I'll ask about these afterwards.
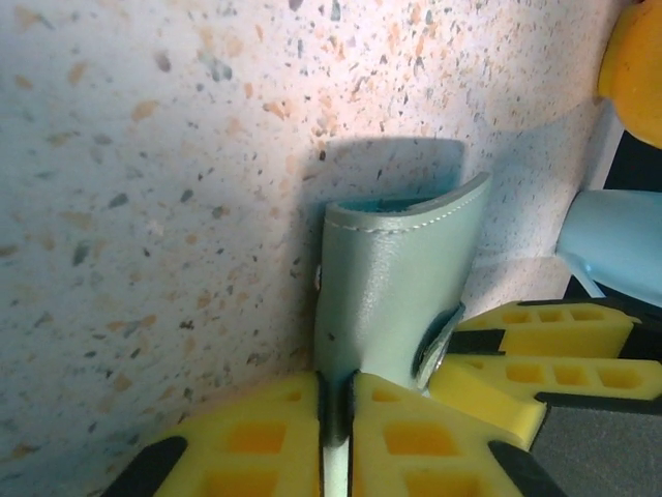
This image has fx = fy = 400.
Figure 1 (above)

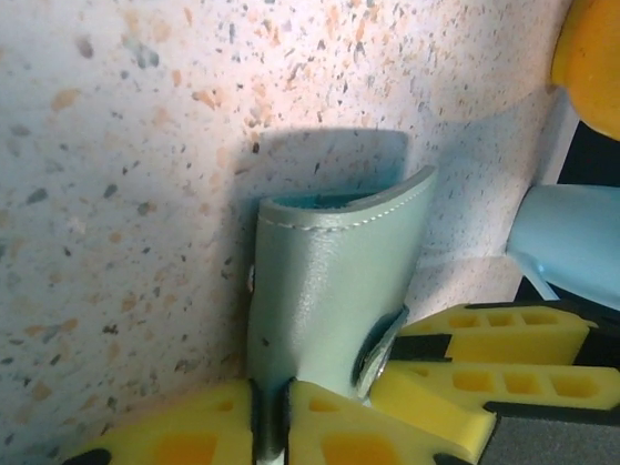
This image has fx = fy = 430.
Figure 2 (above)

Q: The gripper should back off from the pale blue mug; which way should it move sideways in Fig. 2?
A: left
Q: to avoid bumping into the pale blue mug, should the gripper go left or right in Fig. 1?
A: left
